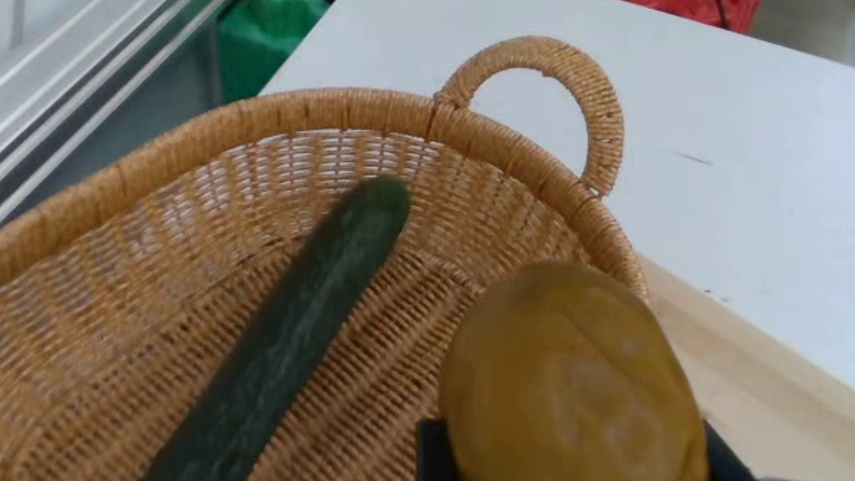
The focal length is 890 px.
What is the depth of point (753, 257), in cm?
54.0
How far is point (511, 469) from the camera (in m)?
0.15
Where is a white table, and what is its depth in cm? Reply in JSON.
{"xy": [752, 121], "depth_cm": 62.8}
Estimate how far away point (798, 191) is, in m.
0.58
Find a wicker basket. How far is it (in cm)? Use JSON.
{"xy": [89, 340], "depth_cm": 44.0}
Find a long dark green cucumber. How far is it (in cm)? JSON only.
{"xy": [226, 416], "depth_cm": 36.2}
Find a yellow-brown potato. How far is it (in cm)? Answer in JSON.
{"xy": [575, 430], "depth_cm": 14.9}
